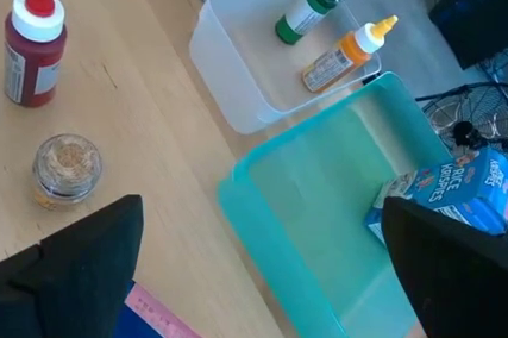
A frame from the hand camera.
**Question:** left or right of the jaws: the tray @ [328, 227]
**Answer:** right

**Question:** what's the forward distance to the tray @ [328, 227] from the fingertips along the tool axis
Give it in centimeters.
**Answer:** 24.2

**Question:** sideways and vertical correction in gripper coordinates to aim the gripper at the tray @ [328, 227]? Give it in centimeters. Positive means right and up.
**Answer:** 8.9, -15.8

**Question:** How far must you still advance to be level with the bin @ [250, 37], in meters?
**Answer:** 0.356

